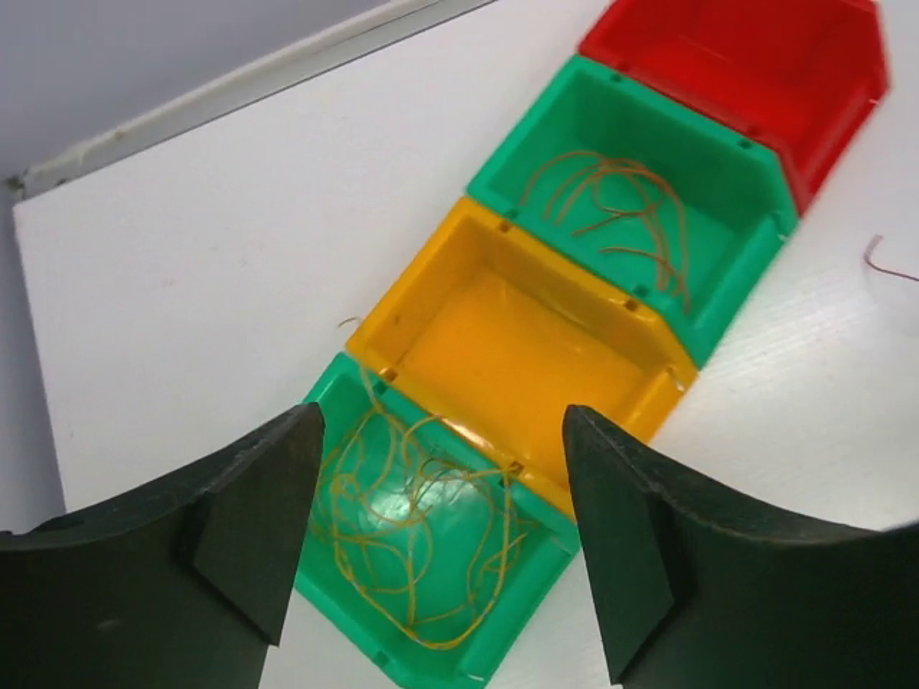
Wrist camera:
the yellow bin located at x=493, y=330 vs the red plastic bin located at x=790, y=72 nearest fingers: the yellow bin
